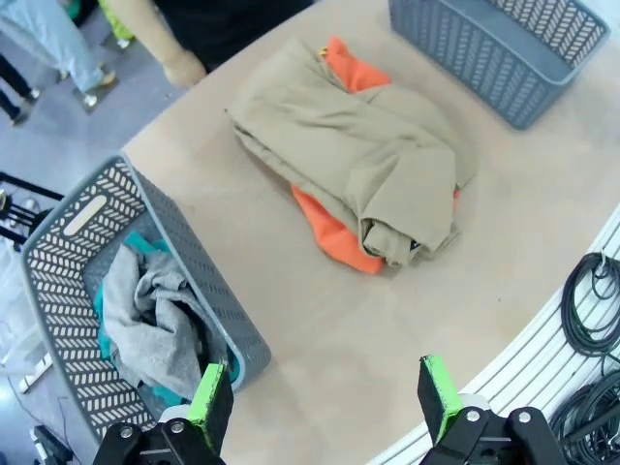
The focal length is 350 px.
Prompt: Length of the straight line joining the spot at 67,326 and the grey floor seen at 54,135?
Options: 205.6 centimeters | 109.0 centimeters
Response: 205.6 centimeters

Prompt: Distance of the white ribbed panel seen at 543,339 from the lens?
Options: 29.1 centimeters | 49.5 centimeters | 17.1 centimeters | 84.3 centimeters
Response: 49.5 centimeters

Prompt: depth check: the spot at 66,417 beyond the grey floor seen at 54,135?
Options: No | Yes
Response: No

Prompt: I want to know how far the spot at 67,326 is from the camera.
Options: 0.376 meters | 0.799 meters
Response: 0.376 meters

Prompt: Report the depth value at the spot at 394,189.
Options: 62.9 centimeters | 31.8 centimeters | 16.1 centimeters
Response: 31.8 centimeters

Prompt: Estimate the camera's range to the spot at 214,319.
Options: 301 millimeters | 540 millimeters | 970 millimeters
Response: 301 millimeters

